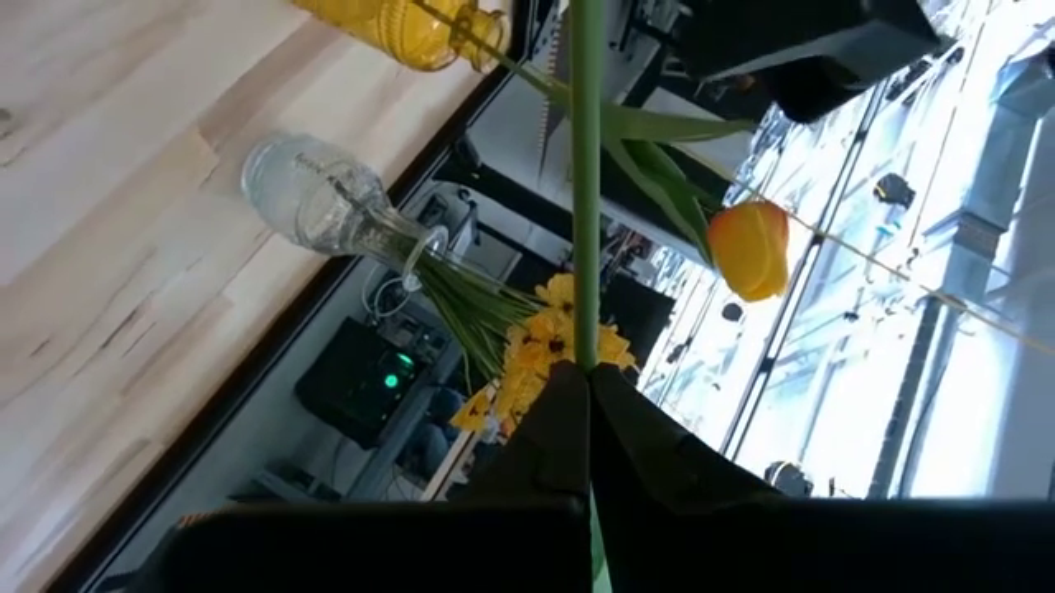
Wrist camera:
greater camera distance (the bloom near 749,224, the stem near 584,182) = bloom
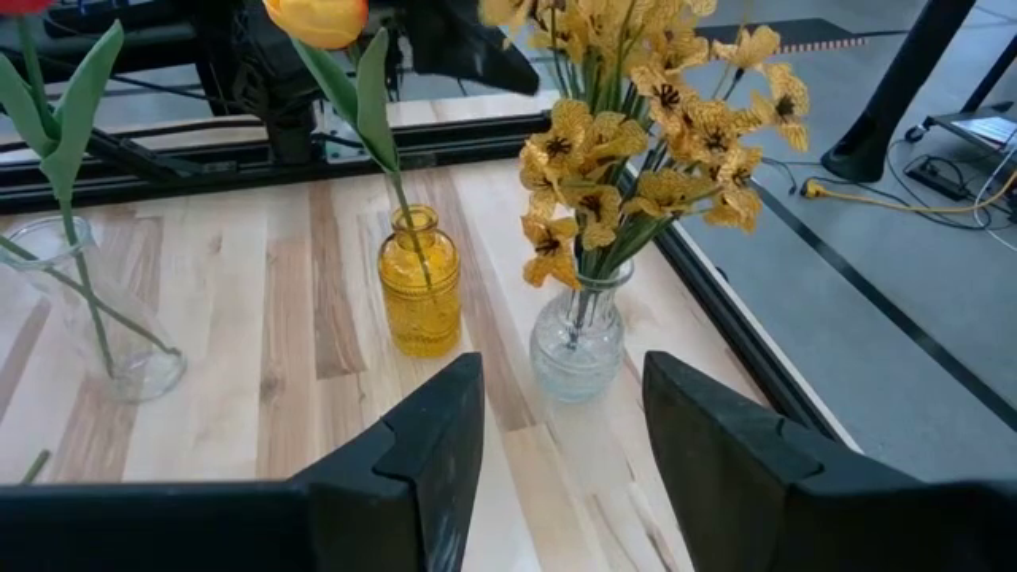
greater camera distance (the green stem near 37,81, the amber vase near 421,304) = amber vase
